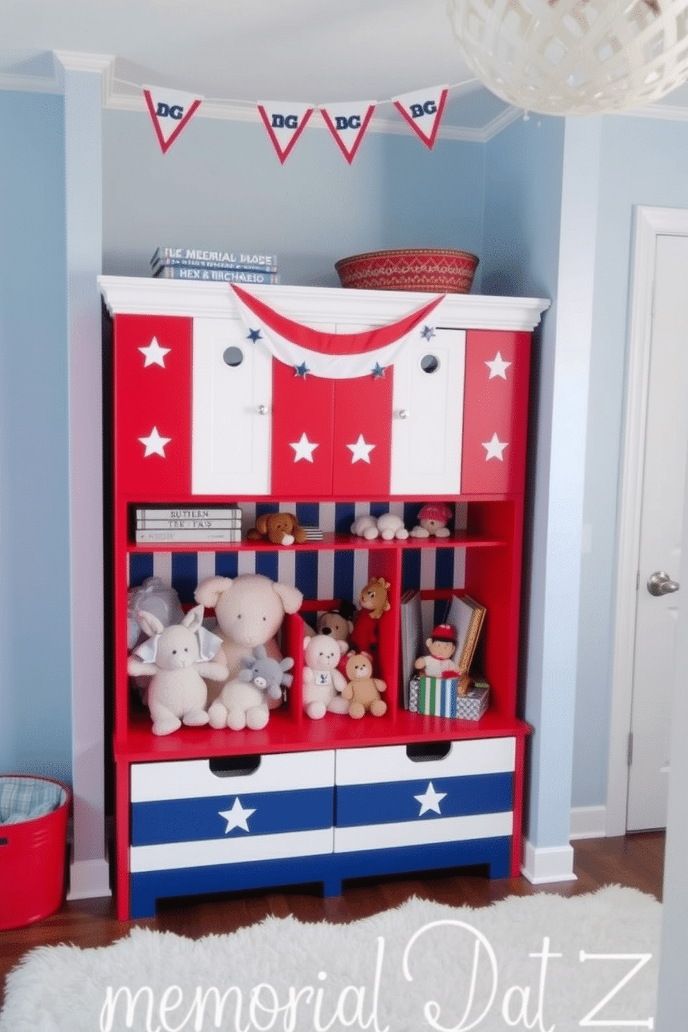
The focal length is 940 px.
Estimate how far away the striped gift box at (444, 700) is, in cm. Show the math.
Edges: (408, 696), (489, 700)
Physical size ≈ 24.0 cm
Apparent size = sqrt((489 - 408)^2 + (700 - 696)^2) = 81 px
Depth = focal length * physical size / apparent size = 940 * 24.0 / 81 = 278.5 cm
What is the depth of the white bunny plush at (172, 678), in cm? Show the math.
Edges: (197, 605), (197, 726)
Physical size ≈ 33.5 cm
Apparent size = 726 - 605 = 121 px
Depth = focal length * physical size / apparent size = 940 * 33.5 / 121 = 260.2 cm
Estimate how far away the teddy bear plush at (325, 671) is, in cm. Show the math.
Edges: (318, 634), (320, 718)
Physical size ≈ 24.8 cm
Apparent size = sqrt((320 - 318)^2 + (718 - 634)^2) = 84 px
Depth = focal length * physical size / apparent size = 940 * 24.8 / 84 = 277.5 cm
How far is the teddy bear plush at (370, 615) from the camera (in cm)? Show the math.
Edges: (380, 576), (363, 651)
Physical size ≈ 23.0 cm
Apparent size = sqrt((380 - 363)^2 + (651 - 576)^2) = 77 px
Depth = focal length * physical size / apparent size = 940 * 23.0 / 77 = 280.8 cm
